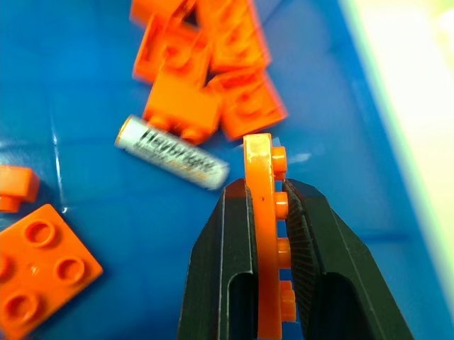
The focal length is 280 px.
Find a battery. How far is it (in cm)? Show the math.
Pixel: (149, 143)
Edges: (121, 129), (224, 180)
Span in the image = √((224 - 121)² + (180 - 129)²) = 115 px
Physical span ≈ 5.1 cm
Depth = focal length × physical span / span in the image = 280 × 5.1 / 115 = 12.4 cm
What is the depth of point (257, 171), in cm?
9.3
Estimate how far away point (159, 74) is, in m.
0.13
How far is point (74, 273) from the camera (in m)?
0.10
